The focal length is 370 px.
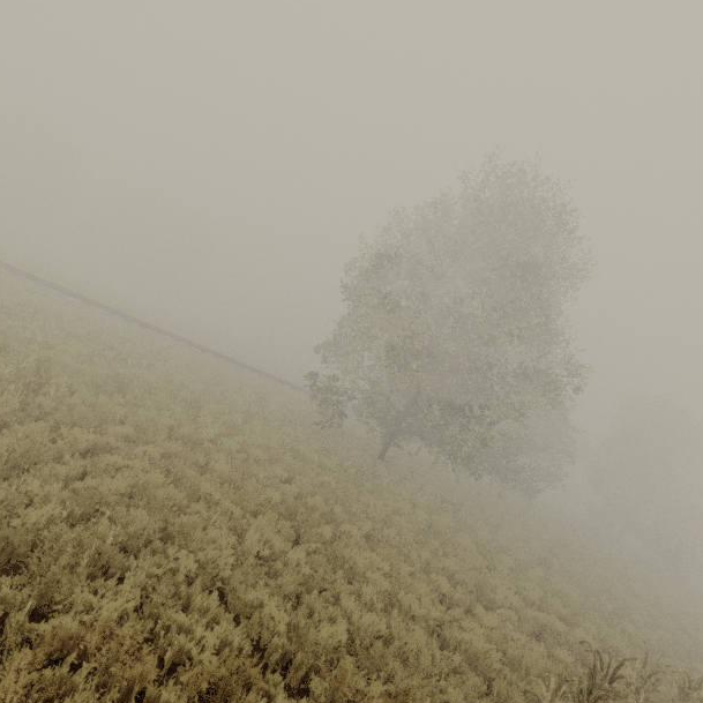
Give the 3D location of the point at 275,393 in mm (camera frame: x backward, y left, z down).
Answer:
(-27720, 5680, 3142)

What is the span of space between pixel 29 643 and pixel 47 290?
24.4 m

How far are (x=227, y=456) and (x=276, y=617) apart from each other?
6.52m

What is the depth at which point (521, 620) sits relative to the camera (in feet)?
32.3

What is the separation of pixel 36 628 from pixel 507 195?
19.5m

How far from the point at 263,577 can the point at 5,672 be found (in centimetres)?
418

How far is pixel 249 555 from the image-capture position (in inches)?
259

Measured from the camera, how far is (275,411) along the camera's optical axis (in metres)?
20.0

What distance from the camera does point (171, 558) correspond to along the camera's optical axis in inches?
216

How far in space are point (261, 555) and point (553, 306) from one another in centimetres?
1800

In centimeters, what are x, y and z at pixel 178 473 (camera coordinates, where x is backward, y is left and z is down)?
(-894, 416, 296)

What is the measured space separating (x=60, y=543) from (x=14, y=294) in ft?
60.6

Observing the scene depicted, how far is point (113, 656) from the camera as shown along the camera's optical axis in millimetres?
4072

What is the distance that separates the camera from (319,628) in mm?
5628

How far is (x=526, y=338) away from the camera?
17.9 metres

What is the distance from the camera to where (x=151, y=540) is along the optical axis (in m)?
6.56

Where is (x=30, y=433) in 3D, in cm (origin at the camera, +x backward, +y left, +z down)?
(-686, 588, 151)

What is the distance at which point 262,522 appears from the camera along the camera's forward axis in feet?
27.3

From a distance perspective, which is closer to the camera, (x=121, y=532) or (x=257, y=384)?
(x=121, y=532)

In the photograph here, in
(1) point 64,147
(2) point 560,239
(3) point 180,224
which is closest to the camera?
(2) point 560,239

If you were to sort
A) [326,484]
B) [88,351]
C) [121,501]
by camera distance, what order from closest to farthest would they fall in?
[121,501] < [326,484] < [88,351]

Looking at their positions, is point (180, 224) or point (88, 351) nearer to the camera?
point (88, 351)

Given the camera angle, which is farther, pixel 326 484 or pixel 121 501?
pixel 326 484
